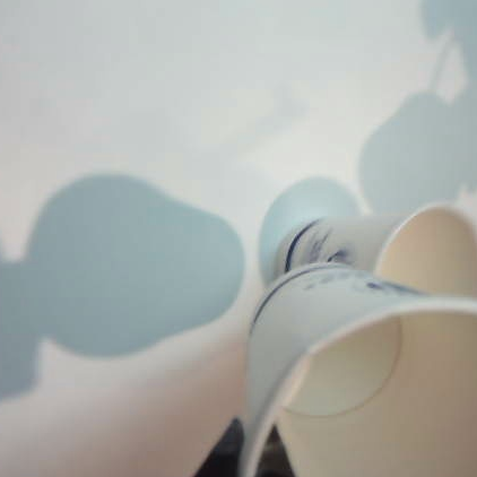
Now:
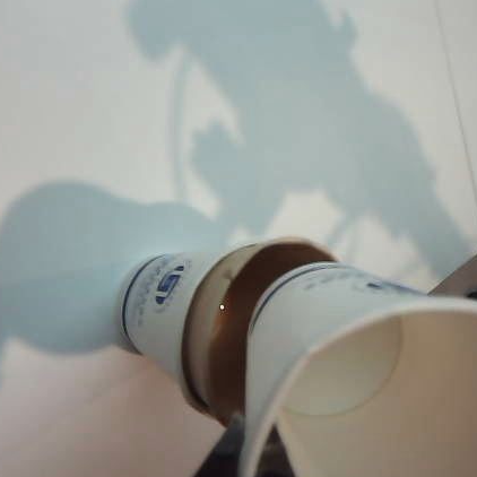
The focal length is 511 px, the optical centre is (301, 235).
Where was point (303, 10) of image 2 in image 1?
[470, 21]
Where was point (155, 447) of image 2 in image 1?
hidden
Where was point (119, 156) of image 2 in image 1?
[316, 131]
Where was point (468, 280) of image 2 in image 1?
out of view
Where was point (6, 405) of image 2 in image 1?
[210, 335]
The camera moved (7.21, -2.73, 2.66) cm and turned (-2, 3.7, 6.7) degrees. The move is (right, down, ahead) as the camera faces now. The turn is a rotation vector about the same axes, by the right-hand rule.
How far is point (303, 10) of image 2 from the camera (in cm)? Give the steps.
In image 1: (470, 21)
Lens distortion: small
Without the rotation = (470, 21) rotated by (2, -3.7, -6.7) degrees = (410, -13)
Shift in x = 410 - 303 = 107 px
Pixels from centre = 410 - 301 = 109 px
Depth = (focal length × move right - pixels from centre × move ahead) / shift = (511 × 7.21 - 109 × 2.66) / 107 = (3684.31 - 289.94) / 107 = 3394.37 / 107 = 31.7 cm
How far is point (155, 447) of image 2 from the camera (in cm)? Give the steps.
In image 1: hidden, so can't triangulate
Depth ≈ 26.9 cm
